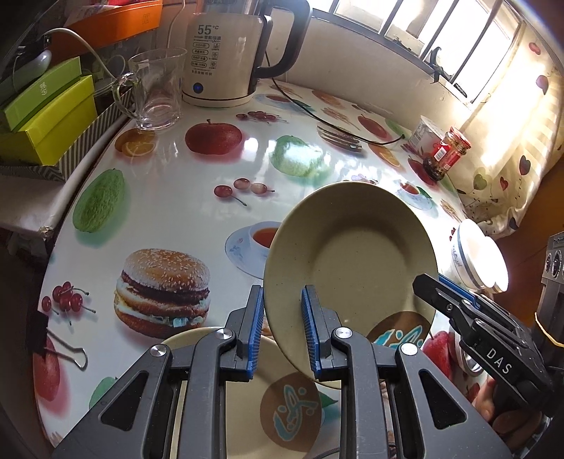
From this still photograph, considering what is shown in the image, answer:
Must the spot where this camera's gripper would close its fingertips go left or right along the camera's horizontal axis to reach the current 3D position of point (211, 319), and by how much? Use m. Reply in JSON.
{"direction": "left", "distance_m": 0.059}

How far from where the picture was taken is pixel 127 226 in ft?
0.61

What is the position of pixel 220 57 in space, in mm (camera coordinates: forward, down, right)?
(237, -274, -92)

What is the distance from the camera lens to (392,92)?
454mm

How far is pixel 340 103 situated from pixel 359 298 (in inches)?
19.86

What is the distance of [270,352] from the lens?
141 mm

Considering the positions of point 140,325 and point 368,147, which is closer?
point 140,325

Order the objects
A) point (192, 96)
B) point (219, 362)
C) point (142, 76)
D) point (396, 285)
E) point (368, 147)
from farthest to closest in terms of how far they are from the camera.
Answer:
1. point (368, 147)
2. point (192, 96)
3. point (142, 76)
4. point (396, 285)
5. point (219, 362)

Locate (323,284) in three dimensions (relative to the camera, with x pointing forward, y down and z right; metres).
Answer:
(0.136, 0.031, 0.028)

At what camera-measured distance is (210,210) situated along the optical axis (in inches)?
8.64

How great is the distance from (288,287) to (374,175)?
0.29 metres

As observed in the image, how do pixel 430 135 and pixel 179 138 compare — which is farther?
pixel 430 135

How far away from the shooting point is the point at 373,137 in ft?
1.34

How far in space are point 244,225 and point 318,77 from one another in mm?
479

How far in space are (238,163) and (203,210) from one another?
0.09 meters

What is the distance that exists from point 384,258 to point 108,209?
0.28 meters

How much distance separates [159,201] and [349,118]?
43.0 centimetres

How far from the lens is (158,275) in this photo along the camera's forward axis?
174 millimetres

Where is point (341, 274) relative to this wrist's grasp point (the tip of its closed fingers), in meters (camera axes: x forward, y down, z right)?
(0.010, -0.009, 0.041)

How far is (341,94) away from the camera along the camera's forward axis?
0.48 m

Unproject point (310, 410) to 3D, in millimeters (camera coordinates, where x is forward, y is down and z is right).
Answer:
(128, 136, 24)

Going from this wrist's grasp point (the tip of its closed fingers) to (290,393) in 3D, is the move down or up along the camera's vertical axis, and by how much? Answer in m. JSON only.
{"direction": "down", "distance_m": 0.086}

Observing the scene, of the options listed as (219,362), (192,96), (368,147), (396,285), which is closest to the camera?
(219,362)

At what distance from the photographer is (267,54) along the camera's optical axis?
15.26 inches

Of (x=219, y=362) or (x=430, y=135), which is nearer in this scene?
(x=219, y=362)

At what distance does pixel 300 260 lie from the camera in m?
0.13

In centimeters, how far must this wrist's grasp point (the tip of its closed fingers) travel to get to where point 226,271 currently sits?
8.0
